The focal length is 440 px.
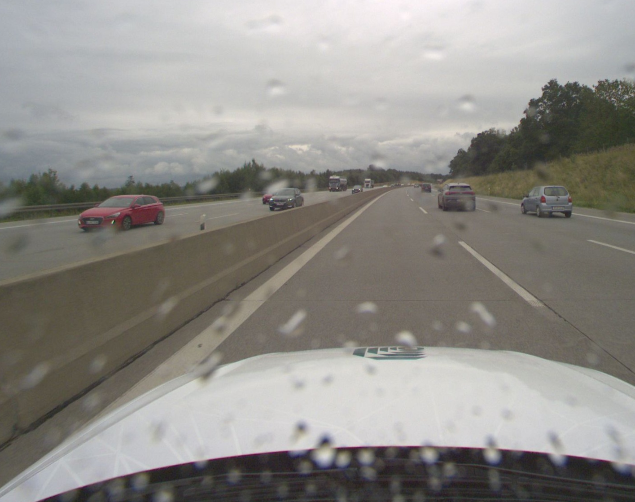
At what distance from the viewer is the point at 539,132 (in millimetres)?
71408

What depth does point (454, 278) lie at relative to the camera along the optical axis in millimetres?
6899

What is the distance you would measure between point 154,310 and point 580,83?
85.4 meters

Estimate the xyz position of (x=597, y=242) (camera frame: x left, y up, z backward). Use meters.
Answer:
(-7.13, 0.16, -10.22)

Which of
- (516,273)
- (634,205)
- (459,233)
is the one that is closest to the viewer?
(516,273)

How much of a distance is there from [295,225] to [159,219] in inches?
518

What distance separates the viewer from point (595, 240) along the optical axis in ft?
34.9

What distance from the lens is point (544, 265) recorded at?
7742 millimetres

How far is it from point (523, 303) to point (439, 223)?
37.5ft

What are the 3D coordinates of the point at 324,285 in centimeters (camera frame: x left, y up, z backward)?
(-16, -49, -678)

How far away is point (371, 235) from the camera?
1308 cm

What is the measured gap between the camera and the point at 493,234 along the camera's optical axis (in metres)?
12.5

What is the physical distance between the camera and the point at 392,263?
8.44 m

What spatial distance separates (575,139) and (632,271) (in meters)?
74.2

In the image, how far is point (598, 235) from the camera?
11654mm

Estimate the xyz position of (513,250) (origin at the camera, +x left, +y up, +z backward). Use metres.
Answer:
(-4.48, -0.02, -9.47)

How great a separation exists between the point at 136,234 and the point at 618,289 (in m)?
16.9

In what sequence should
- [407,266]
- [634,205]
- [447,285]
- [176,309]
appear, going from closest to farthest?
[176,309] → [447,285] → [407,266] → [634,205]

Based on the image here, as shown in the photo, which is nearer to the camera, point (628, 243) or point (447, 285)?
point (447, 285)

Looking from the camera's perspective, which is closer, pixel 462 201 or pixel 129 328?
pixel 129 328

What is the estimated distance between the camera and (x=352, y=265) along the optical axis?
8429mm

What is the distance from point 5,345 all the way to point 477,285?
17.6ft

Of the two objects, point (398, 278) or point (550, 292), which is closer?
point (550, 292)
